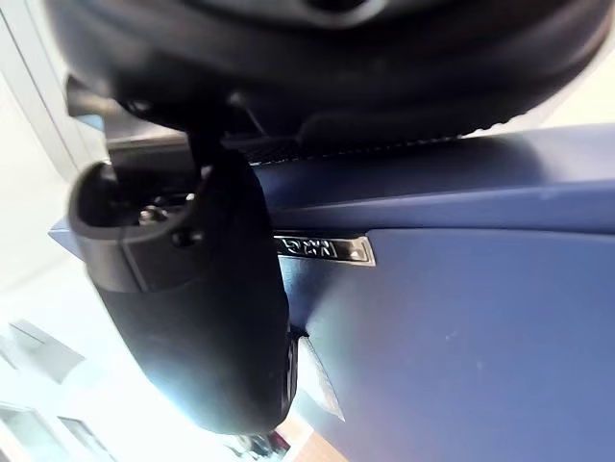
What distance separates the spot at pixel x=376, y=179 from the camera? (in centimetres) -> Approximately 6 centimetres
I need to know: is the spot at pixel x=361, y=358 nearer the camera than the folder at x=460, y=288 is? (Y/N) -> N
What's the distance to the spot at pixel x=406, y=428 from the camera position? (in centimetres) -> Approximately 12 centimetres
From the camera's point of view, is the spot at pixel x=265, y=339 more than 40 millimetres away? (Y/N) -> Y
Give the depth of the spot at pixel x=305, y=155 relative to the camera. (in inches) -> Approximately 3 inches
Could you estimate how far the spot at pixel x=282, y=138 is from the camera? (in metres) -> Approximately 0.06 metres
